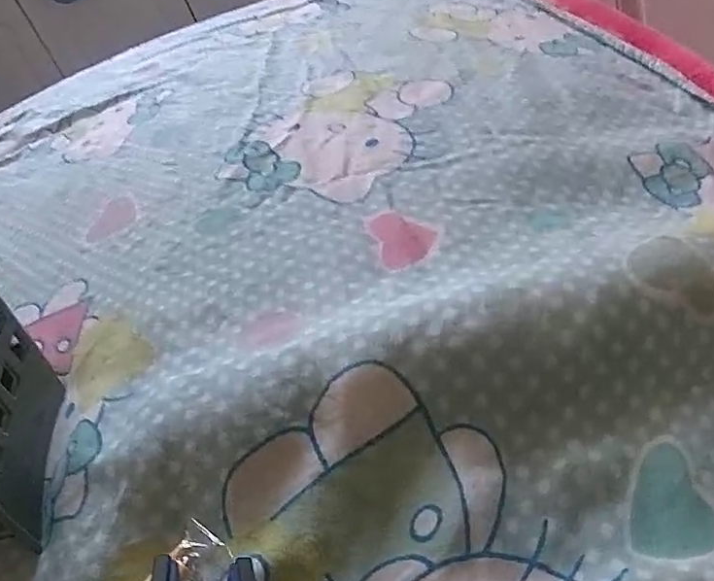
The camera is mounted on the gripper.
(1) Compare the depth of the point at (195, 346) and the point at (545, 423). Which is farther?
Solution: the point at (195, 346)
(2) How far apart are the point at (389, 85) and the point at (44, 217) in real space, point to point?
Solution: The distance is about 19.3 cm.
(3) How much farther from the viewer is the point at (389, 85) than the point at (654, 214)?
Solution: Around 11.7 cm deeper.
